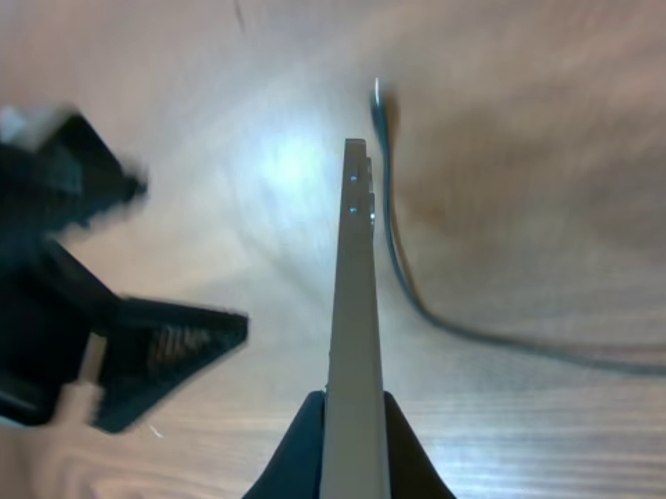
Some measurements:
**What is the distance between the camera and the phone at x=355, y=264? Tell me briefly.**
10.7 cm from the camera.

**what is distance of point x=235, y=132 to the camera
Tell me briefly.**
Looks like 40.0 cm.

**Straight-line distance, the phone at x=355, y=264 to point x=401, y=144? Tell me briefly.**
22.5 cm

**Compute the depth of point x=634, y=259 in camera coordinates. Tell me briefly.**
Close to 24.5 cm.

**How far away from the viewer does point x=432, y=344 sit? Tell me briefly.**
Depth: 32.1 cm.

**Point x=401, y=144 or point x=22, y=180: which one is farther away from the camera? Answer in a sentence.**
Point x=401, y=144 is deeper.

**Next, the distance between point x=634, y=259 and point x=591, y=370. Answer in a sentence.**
I get 7.2 cm.

